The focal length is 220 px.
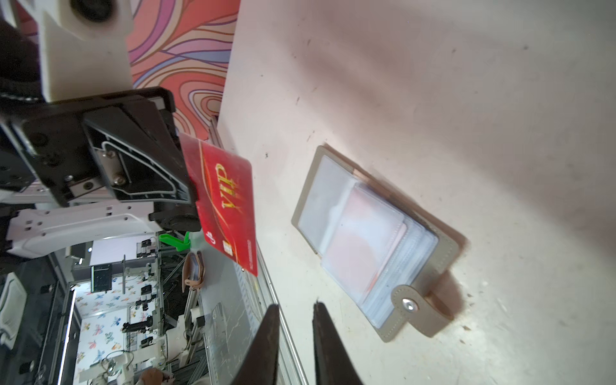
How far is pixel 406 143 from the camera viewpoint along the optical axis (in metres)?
0.169

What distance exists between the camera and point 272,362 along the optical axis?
0.065m

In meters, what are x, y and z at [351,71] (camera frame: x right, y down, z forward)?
(0.055, -0.112, 0.213)

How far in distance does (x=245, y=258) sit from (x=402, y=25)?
0.669 ft

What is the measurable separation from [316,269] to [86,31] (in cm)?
26.1

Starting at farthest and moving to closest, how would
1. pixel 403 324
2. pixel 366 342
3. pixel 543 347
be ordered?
pixel 366 342 > pixel 403 324 > pixel 543 347

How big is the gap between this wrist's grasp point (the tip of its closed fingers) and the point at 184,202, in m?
0.100

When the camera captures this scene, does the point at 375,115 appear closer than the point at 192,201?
No

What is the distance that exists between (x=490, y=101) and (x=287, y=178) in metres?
0.224

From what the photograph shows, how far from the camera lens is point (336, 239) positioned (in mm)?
218

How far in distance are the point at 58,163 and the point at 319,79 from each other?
24.2 centimetres

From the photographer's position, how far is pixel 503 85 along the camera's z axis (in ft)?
0.402

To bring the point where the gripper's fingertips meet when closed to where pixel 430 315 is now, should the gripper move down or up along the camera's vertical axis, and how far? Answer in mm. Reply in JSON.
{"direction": "down", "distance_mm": 23}

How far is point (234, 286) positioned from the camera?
0.483 meters

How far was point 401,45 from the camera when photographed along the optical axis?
0.171 m

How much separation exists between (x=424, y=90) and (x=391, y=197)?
0.078m

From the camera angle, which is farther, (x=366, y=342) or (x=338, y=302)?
(x=338, y=302)

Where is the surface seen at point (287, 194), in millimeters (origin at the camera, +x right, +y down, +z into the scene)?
(-13, 2, 311)

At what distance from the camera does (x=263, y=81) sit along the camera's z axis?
36.9 cm

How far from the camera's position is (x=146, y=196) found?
0.523 ft

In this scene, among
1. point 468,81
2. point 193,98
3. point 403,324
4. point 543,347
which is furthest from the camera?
point 193,98

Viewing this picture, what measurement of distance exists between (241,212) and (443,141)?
0.465 ft

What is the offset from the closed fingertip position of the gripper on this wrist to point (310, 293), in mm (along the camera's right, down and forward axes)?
(19, 67, 174)

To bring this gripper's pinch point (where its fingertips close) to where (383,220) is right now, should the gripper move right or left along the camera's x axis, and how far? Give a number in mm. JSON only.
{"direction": "right", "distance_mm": 71}

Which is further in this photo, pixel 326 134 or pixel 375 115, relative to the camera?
pixel 326 134

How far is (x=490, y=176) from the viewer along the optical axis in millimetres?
128

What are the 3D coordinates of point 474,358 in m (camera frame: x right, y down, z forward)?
(0.112, 0.097, 0.135)
